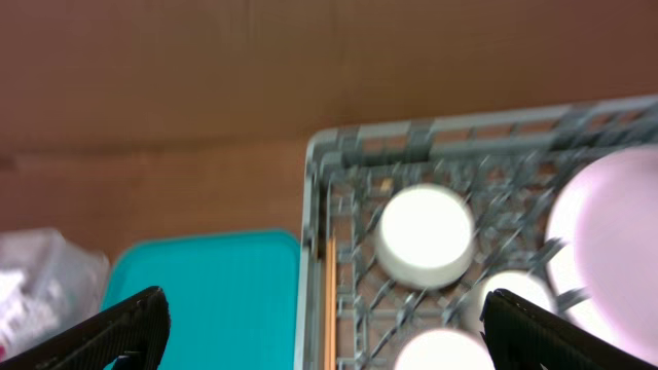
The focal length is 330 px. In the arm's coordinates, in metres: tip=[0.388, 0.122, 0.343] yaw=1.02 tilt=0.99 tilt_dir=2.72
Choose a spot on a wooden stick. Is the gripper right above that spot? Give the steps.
Wooden stick: at (330, 260)
Going straight down, the gripper lands at: (382, 368)
Gap right in the image ≈ -0.056 m
Gap up in the image ≈ 0.123 m
Image right, in the arm's axes = (cos(yaw), sin(yaw)) = (cos(1.02), sin(1.02)) = (0.523, 0.852)
Image up, in the arm's axes = (-sin(yaw), cos(yaw)) = (-0.852, 0.523)
Move = gap right · image right + gap up · image up = -0.056 · (0.523, 0.852) + 0.123 · (-0.852, 0.523) = (-0.134, 0.017) m
Goal = tip + move = (0.388, 0.122) + (-0.134, 0.017) = (0.254, 0.139) m
Distance to move = √((-0.134)² + 0.017²) = 0.135 m
Lined up (within 0.02 m)? 0.135 ≥ 0.02, so no
